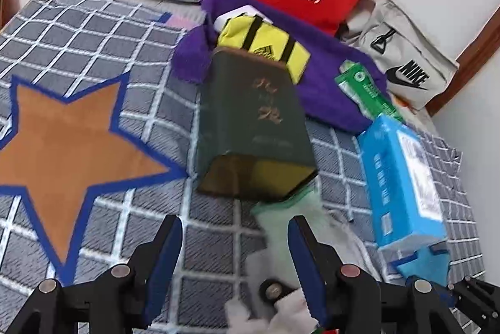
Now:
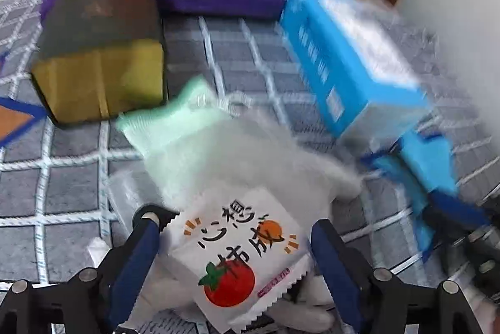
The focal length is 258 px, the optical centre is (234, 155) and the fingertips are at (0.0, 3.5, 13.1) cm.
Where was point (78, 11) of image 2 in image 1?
[253, 107]
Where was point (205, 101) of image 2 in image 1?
[314, 207]
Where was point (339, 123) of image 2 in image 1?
[386, 238]
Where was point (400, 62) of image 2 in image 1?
[436, 200]
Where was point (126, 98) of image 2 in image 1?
[262, 189]
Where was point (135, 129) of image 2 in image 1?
[266, 216]
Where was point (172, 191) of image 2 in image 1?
[293, 272]
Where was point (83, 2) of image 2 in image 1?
[253, 95]
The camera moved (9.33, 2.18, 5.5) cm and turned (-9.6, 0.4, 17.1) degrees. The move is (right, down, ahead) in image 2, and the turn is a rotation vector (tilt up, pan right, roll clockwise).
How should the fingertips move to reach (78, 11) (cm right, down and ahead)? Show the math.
In image 1: (253, 107)
Lens distortion: too large to triangulate
Depth by eye ≈ 11.9 cm
Right of the camera ≈ -9.7 cm
Down from the camera ≈ -8.9 cm
From the fingertips = (right, down, depth) - fingertips = (-9.7, -8.9, 11.9) - (0.0, 3.5, 13.1) = (-9.7, -12.4, -1.2) cm
Between the fingers? no
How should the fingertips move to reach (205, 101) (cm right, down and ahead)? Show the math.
In image 1: (314, 207)
Lens distortion: small
Without the rotation = (314, 207) rotated by (9.6, -0.4, -17.1) degrees = (316, 139)
Parallax in x = 316 - 205 = 111 px
Pixels from centre = 316 - 234 = 82 px
Depth = (focal length · move right - pixels from centre · move ahead) / parallax = (258 · 9.33 - 82 · 5.5) / 111 = (2407.14 - 451) / 111 = 1956.14 / 111 = 17.6 cm
Right of the camera = (x - centre x) · depth / focal length = (205 - 234) · 17.6 / 258 = -2.0 cm
Down from the camera = (y - centre y) · depth / focal length = (101 - 155) · 17.6 / 258 = -3.7 cm
From the fingertips = (right, down, depth) - fingertips = (-2.0, -3.7, 17.6) - (0.0, 3.5, 13.1) = (-2.0, -7.2, 4.5) cm
Between the fingers? no
